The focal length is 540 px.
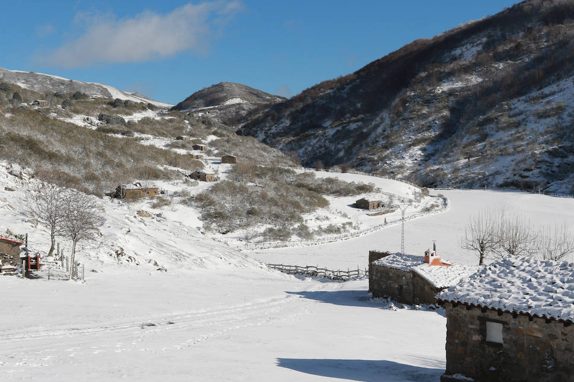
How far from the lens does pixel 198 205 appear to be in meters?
66.2

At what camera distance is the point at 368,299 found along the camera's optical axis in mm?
35976

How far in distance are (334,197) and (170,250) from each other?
3955 cm

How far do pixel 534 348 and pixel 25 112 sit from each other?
79.4m

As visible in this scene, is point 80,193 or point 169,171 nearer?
point 80,193

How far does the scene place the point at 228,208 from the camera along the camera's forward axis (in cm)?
6601

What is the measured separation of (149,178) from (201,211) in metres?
12.7

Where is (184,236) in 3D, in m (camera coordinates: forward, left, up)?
(49.82, 9.55, -4.23)

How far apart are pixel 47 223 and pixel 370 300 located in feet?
79.0

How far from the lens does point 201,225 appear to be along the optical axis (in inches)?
2452

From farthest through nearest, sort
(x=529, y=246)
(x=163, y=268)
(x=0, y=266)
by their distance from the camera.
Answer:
(x=529, y=246), (x=163, y=268), (x=0, y=266)

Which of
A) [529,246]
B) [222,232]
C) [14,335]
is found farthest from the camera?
[222,232]

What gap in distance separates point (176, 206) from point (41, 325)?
42.6 m

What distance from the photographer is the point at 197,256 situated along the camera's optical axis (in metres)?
44.0

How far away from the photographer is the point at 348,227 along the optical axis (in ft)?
217

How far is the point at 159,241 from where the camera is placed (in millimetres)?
44378

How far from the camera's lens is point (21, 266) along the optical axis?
32.6 m

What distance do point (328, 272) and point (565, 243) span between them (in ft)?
69.9

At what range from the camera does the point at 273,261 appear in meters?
51.9

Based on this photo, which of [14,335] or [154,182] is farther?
[154,182]

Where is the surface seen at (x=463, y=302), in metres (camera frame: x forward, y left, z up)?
(16.95, -5.65, -3.58)

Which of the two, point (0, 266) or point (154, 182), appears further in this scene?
point (154, 182)

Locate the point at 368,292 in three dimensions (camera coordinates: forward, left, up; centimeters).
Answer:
(3718, -570, -712)
